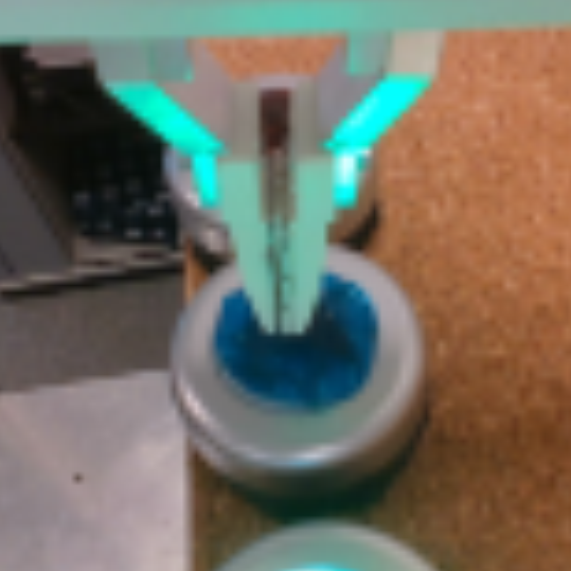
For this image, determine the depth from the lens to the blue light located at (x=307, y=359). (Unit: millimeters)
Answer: 186mm
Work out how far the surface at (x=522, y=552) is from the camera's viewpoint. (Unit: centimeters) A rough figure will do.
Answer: 20cm
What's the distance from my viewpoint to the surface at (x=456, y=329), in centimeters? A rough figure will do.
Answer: 23cm
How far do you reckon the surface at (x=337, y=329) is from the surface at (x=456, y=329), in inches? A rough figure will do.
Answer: 2in
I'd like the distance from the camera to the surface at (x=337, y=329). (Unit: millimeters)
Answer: 190mm
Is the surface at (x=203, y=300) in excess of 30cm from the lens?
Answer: no
